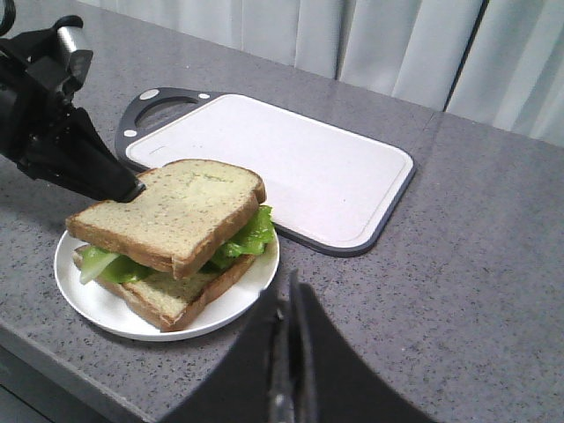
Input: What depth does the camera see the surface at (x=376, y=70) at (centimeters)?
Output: 75.9 cm.
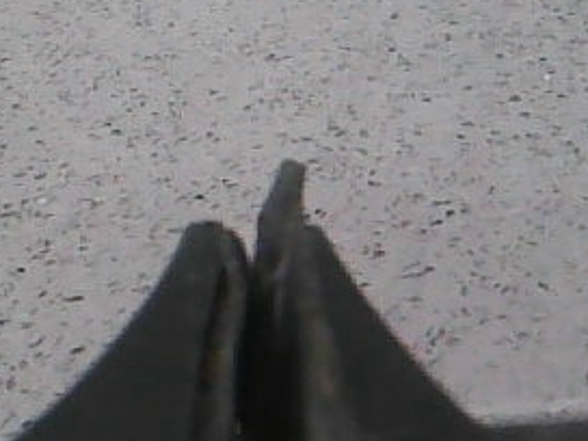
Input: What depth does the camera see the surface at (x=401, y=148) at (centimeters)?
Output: 25.2 cm.
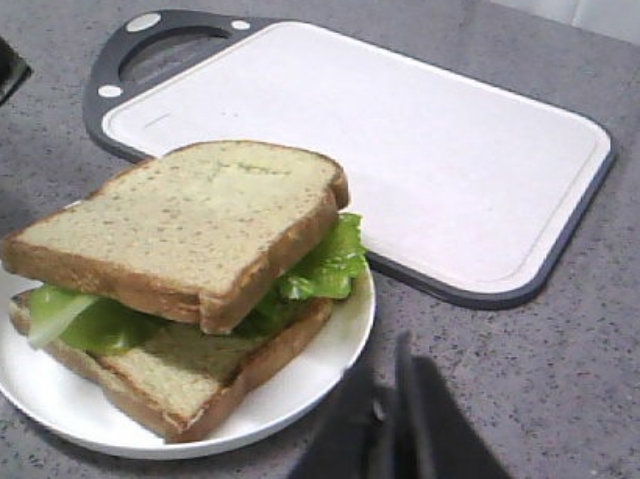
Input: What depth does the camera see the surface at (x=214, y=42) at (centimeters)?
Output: 62.8 cm.
